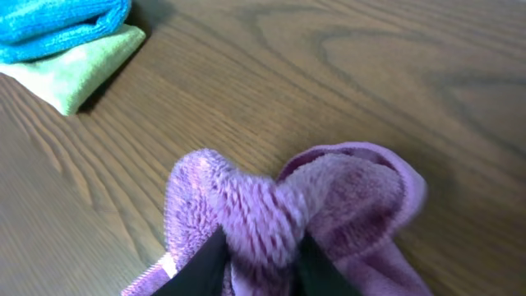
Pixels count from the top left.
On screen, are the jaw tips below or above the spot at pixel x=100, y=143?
Below.

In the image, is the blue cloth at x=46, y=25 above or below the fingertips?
Above.

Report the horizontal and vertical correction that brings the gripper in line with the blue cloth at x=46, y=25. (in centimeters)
22.8 cm left / 7.2 cm up.

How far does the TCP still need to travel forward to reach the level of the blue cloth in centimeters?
23.3 cm.

